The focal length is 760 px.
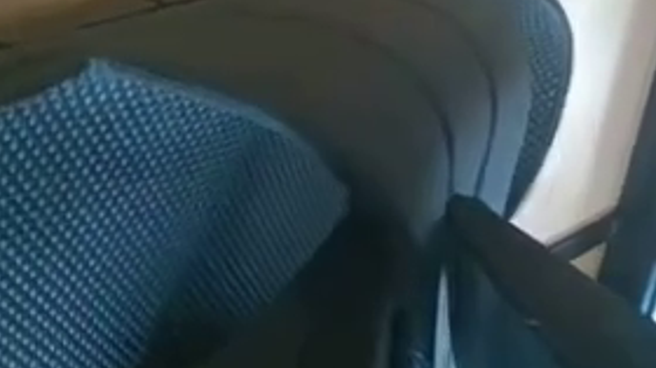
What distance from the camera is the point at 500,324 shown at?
80 millimetres

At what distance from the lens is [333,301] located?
7.2 cm

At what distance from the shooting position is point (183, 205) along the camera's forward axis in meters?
0.112

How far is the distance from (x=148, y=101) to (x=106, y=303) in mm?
30

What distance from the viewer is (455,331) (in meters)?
0.096

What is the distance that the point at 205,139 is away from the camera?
0.361 ft

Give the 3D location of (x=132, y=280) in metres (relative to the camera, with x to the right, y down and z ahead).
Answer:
(-0.028, 0.014, 0.111)

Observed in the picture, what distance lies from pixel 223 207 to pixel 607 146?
19.3 centimetres

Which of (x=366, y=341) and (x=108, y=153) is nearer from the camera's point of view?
(x=366, y=341)

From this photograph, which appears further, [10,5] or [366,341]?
[10,5]

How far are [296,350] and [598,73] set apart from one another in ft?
0.683

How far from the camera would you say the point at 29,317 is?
103 mm

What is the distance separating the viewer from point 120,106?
0.326 feet

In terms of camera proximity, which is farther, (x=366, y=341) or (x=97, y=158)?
(x=97, y=158)

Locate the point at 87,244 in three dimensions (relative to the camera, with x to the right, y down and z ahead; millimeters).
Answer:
(-32, 8, 104)

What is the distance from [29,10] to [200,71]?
1.33 inches

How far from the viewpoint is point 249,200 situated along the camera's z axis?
0.119 metres

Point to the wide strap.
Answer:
(408,141)
